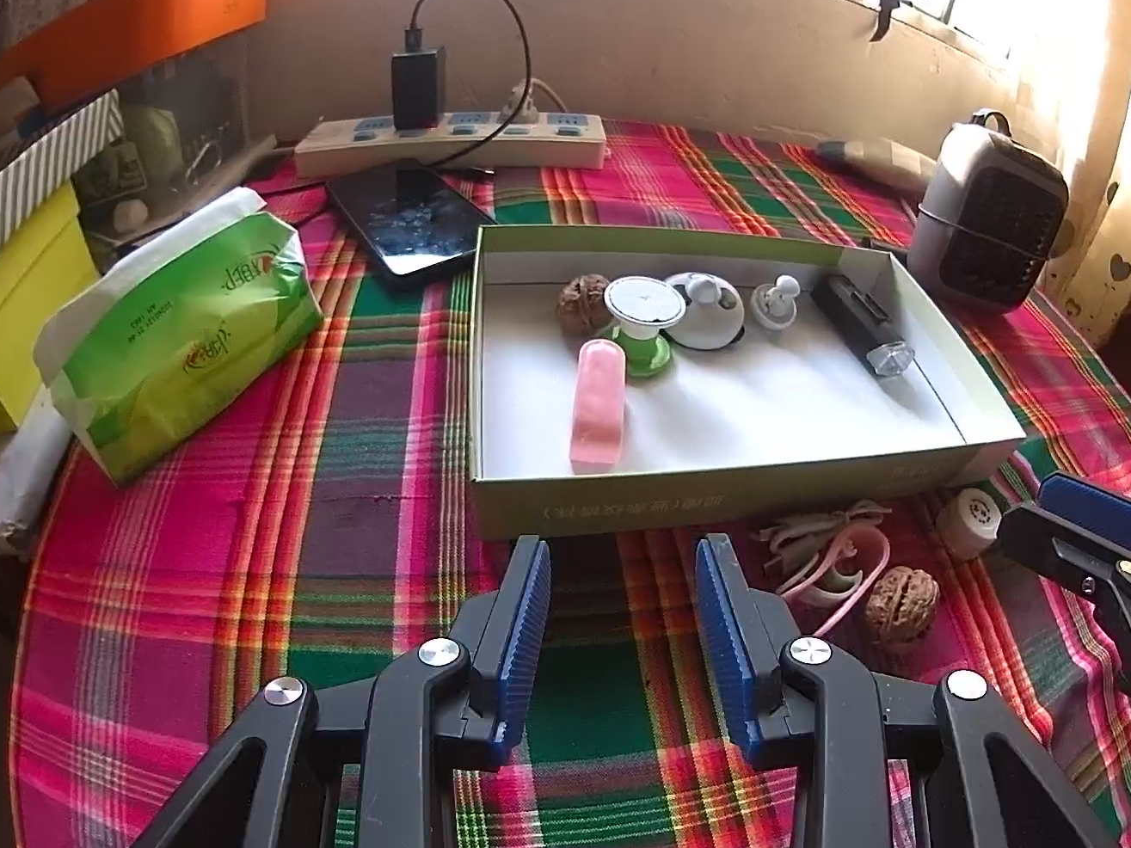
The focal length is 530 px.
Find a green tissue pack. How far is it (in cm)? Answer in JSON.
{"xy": [184, 338], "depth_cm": 16.5}
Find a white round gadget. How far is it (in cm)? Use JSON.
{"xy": [709, 312], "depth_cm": 24.4}
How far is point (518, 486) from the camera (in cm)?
14.7
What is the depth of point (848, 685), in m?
0.067
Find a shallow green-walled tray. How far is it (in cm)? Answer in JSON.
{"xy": [709, 498], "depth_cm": 17.1}
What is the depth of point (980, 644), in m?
0.163
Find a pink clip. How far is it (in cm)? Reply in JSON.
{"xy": [599, 402], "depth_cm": 18.7}
